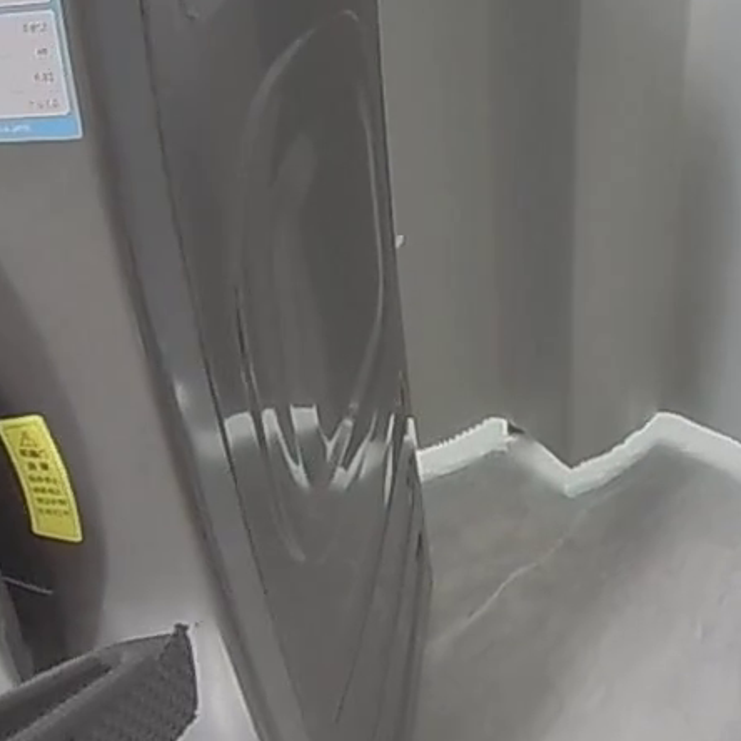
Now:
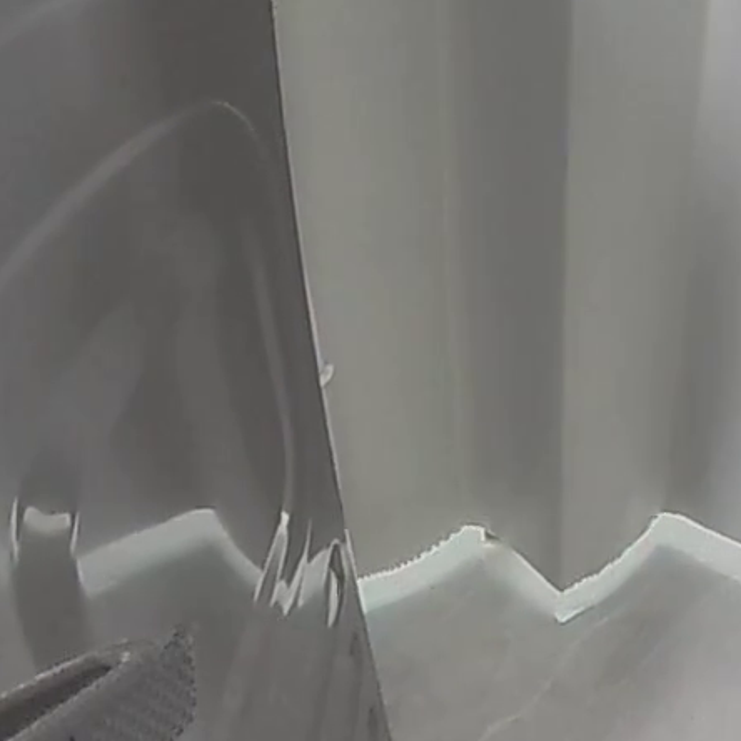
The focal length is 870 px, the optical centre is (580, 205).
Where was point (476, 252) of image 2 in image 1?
[506, 171]
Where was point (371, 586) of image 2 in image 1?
[423, 456]
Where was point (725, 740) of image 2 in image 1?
[709, 585]
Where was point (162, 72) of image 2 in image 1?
out of view
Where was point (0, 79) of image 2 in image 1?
out of view
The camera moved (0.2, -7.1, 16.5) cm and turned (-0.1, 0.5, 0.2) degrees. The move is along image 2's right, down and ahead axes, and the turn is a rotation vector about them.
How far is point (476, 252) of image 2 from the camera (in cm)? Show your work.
Match in image 1: (506, 171)
Lens distortion: small
Corrected for the turn = (506, 171) rotated by (0.1, -0.5, -0.2) degrees = (498, 170)
Parallax in y = 170 - 252 = -82 px
Pixels from centre = 170 - 205 = -35 px
Depth = (focal length × move down - pixels from centre × move ahead) / parallax = (870 × (-7.1) - (-35) × 16.5) / (-82) = (-6177 - (-577.5)) / (-82) = -5599.5 / (-82) = 68.3 cm
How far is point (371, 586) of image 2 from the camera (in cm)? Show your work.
Match in image 1: (423, 456)
Lens distortion: too large to triangulate
Estimated depth ≈ 77.2 cm
